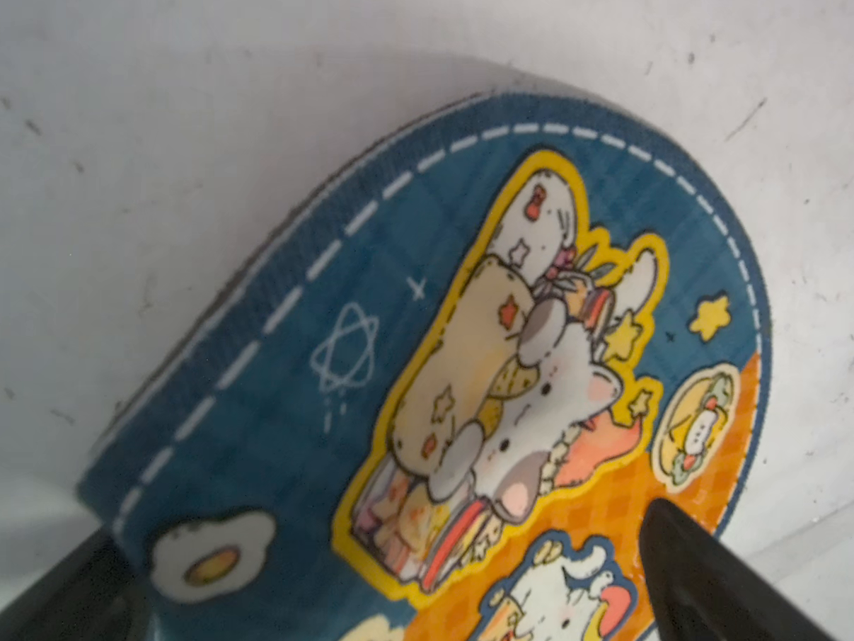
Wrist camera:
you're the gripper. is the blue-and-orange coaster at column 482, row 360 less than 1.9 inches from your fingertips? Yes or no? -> Yes.
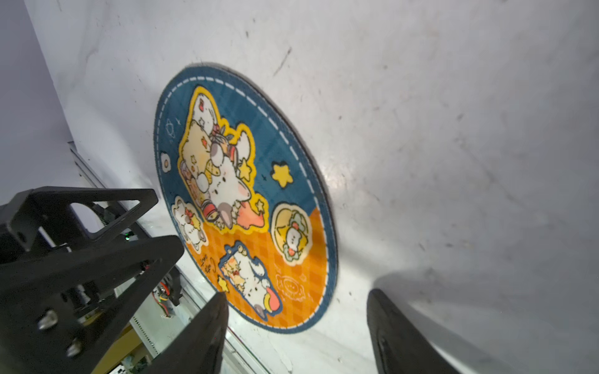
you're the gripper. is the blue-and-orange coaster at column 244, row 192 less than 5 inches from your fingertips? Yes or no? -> Yes.
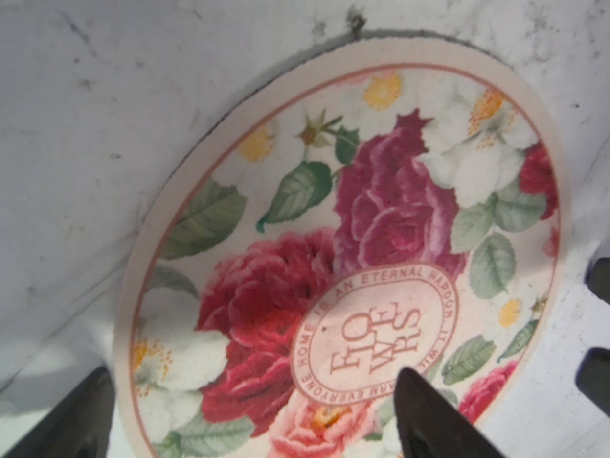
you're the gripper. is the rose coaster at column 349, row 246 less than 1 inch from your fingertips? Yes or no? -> No.
